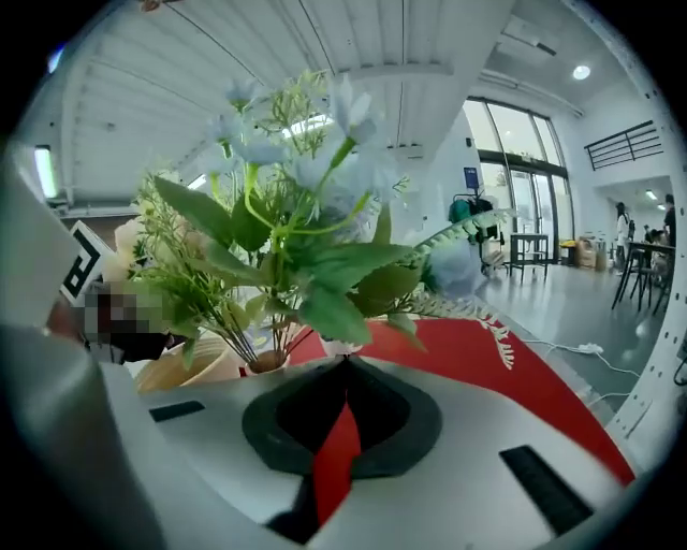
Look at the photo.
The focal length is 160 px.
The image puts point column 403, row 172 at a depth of 2.84 m.
